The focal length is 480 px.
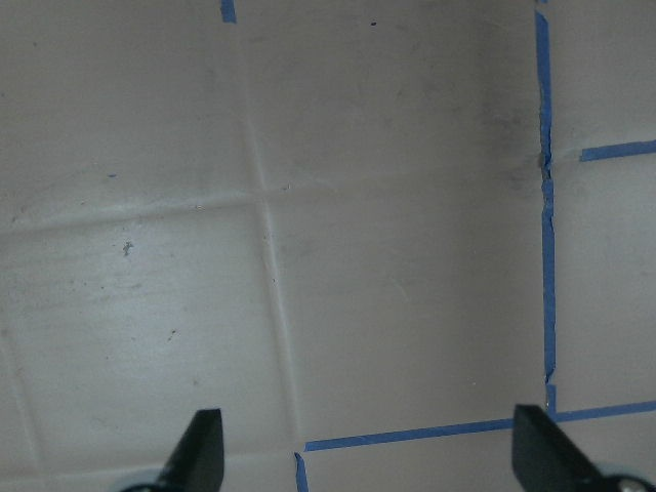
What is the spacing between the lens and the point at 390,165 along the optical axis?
1.282 feet

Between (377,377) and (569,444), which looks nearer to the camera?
(569,444)

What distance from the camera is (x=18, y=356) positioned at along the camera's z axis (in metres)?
0.43

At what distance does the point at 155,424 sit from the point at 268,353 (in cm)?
13.0

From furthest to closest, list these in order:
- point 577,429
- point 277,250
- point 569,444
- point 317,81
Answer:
point 577,429 > point 277,250 > point 317,81 > point 569,444

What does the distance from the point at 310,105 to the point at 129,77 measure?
14.3 cm

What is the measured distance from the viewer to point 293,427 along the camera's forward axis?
1.467ft

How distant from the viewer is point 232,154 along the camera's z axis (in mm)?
389

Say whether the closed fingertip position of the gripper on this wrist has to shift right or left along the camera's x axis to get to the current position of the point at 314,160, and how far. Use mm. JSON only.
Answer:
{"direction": "left", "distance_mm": 25}

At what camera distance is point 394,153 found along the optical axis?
0.39 m

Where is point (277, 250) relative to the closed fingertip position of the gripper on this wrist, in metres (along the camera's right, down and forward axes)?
(-0.057, -0.054, 0.248)

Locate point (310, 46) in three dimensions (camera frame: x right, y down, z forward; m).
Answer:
(-0.016, -0.154, 0.369)

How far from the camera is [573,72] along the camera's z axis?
1.222ft

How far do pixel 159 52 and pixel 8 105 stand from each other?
0.426 feet

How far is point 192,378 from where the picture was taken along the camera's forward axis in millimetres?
436

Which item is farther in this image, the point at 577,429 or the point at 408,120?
the point at 577,429

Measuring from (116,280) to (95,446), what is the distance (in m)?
0.17

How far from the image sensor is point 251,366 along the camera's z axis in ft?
1.42

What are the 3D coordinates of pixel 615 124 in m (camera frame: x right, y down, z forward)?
(0.229, -0.098, 0.382)

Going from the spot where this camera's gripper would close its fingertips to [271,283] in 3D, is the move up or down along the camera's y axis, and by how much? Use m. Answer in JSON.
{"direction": "up", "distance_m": 0.025}

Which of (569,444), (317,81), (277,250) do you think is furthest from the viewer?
(277,250)

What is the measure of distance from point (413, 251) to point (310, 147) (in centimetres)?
12.4

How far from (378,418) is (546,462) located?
1.111 feet

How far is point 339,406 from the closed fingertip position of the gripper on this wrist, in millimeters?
296

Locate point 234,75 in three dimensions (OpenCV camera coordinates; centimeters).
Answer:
(-7.5, -13.4, 37.4)

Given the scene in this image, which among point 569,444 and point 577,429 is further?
point 577,429

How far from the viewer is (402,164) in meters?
0.39
